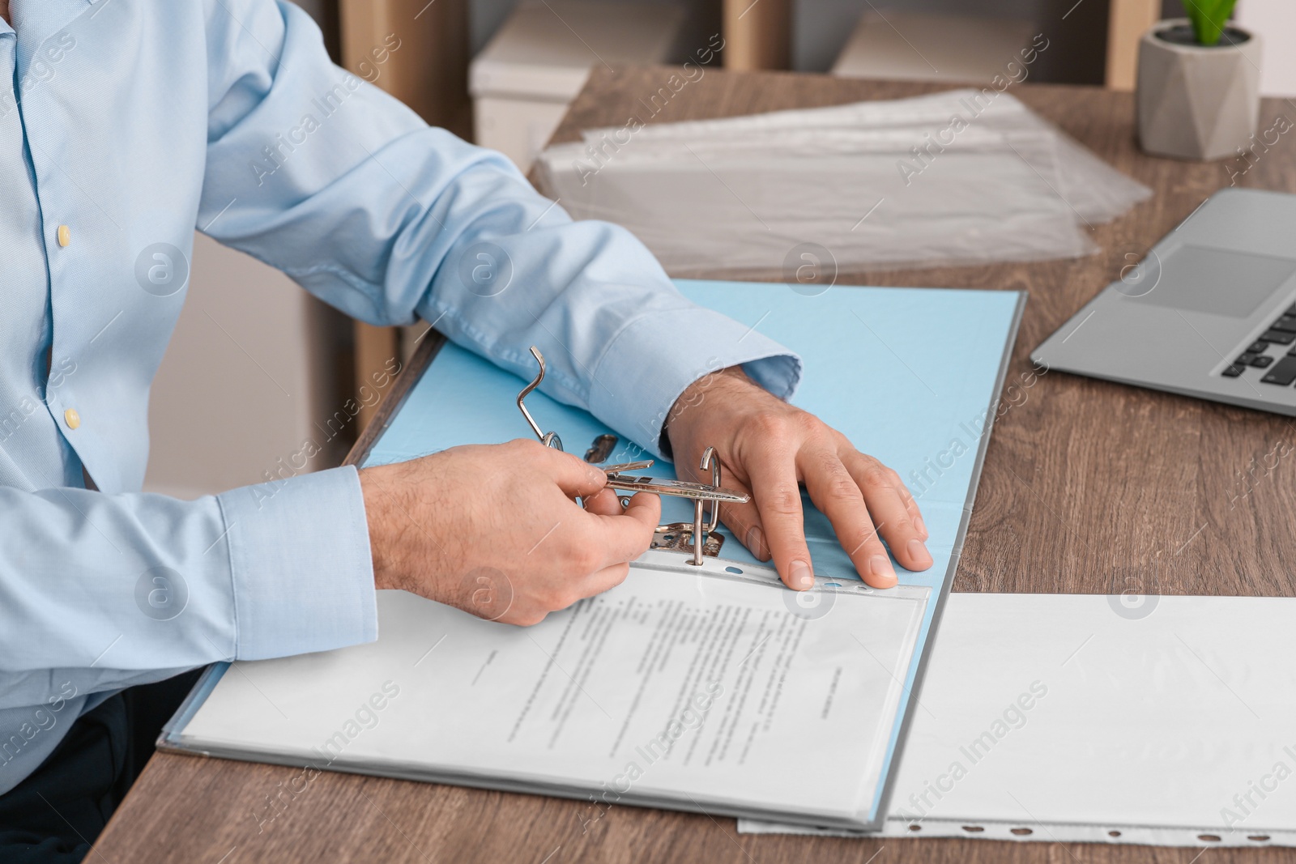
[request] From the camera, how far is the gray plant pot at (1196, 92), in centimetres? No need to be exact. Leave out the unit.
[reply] 106
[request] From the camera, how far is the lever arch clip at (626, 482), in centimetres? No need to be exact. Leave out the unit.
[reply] 76
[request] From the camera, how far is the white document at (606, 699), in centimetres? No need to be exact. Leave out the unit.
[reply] 68
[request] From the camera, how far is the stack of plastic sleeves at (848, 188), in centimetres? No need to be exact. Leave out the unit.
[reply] 107
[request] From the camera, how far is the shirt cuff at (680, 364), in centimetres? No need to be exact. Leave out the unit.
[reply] 84
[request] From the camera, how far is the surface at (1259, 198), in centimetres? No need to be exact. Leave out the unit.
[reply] 101
